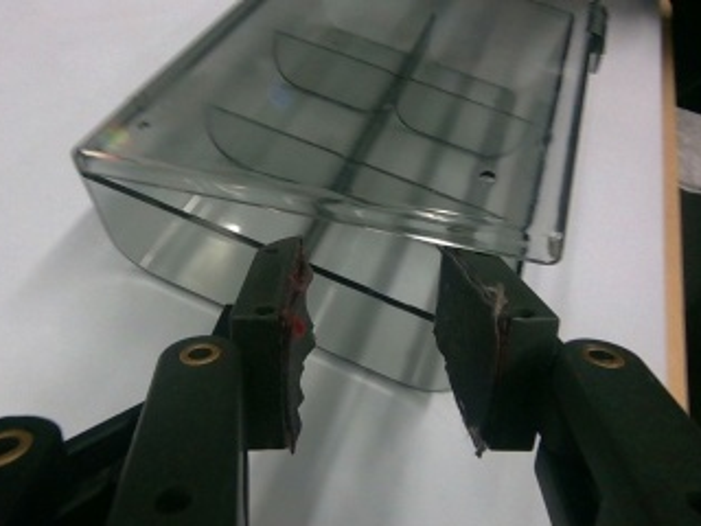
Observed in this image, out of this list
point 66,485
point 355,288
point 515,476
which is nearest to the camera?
point 66,485

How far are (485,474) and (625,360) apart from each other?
8.5 cm

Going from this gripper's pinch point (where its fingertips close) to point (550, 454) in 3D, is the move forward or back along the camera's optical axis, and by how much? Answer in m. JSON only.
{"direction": "back", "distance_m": 0.041}

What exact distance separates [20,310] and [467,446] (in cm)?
14.8

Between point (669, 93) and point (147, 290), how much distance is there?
29.5cm

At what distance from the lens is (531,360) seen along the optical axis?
7.6 cm

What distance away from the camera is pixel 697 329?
0.791 feet

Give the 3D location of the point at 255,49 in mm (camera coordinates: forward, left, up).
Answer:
(200, 41, 91)

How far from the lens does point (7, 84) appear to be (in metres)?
0.204

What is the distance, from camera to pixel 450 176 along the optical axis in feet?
0.684

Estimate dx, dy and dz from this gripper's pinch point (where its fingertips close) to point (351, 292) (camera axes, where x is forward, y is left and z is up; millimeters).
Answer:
(7, 4, 0)

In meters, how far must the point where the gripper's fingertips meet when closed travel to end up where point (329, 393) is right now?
0.049

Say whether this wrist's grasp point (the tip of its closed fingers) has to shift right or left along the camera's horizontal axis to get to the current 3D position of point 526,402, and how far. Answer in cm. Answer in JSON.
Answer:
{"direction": "right", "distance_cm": 2.4}

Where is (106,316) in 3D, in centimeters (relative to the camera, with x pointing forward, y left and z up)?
(15.1, 8.0, -1.8)

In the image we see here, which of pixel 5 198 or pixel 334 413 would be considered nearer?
pixel 334 413

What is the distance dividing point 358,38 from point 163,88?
14.1 cm

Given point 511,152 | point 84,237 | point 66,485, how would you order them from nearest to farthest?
point 66,485
point 84,237
point 511,152

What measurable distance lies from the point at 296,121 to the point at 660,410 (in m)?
0.185

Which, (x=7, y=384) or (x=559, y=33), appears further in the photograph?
(x=559, y=33)

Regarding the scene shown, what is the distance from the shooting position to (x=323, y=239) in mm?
177

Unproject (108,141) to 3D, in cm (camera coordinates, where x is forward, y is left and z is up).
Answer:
(13.2, 6.9, 3.5)

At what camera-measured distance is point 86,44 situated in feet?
0.745

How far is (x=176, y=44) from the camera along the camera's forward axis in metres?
0.236

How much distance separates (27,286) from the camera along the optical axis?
0.502 ft

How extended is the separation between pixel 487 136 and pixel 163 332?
6.59 inches

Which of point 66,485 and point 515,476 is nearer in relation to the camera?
point 66,485

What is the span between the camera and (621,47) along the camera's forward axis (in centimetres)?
29.8
